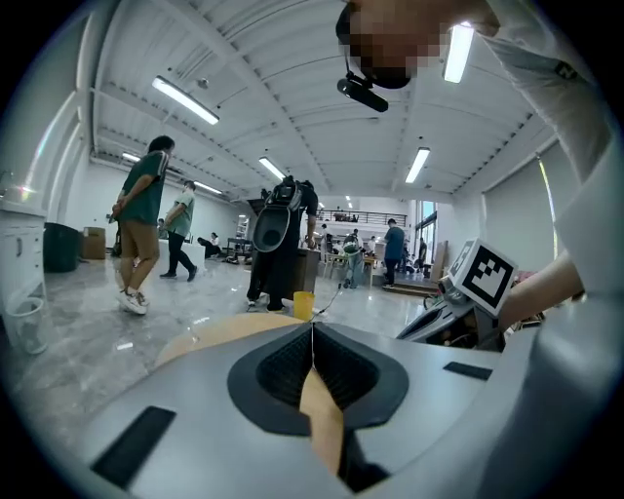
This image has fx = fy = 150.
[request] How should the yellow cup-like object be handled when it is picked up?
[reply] It should be grasped gently by its sides and kept upright.
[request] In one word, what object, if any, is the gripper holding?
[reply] Nothing
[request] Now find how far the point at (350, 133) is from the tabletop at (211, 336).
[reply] The distance is about 3.11 meters.
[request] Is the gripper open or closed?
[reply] Closed, with fingertips meeting
